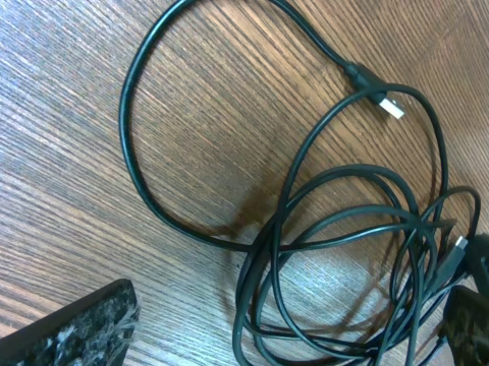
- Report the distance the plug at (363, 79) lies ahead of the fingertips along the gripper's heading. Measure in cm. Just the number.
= 8.3
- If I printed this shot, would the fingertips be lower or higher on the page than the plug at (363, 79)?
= lower
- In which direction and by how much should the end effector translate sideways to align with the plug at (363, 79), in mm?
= 31 right
